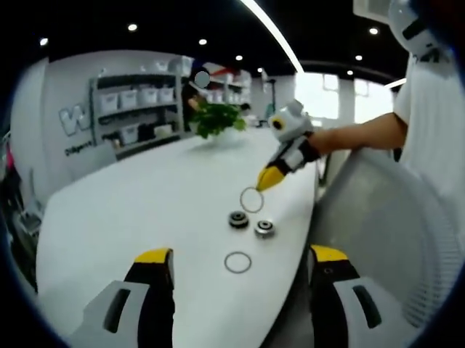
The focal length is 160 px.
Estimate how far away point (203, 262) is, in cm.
23.0
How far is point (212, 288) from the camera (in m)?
0.186
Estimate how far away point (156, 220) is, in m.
0.330
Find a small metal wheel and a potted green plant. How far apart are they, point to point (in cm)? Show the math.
Small metal wheel: at (237, 219), depth ≈ 30.6 cm
Potted green plant: at (213, 119), depth ≈ 84.9 cm
Offset in the image plane ≈ 45.0 cm
Depth offset = 84.9 − 30.6 = 54.3 cm
Straight-line distance = √(offset in the image plane² + depth offset²) = √(45.0² + 54.3²) = 70.5 cm
